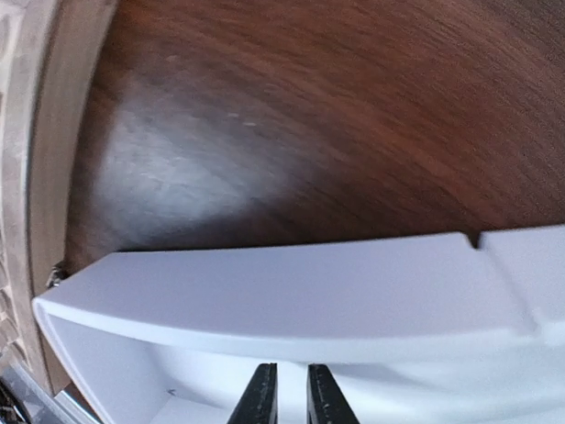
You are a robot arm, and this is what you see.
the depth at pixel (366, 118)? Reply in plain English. The depth of pixel (366, 118) is 73 millimetres.
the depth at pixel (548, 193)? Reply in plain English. The depth of pixel (548, 193) is 62 millimetres.
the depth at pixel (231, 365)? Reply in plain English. The depth of pixel (231, 365) is 111 millimetres.
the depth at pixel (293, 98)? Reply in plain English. The depth of pixel (293, 98) is 76 millimetres.
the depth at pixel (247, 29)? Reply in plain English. The depth of pixel (247, 29) is 74 millimetres.
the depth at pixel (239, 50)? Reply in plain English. The depth of pixel (239, 50) is 76 millimetres.
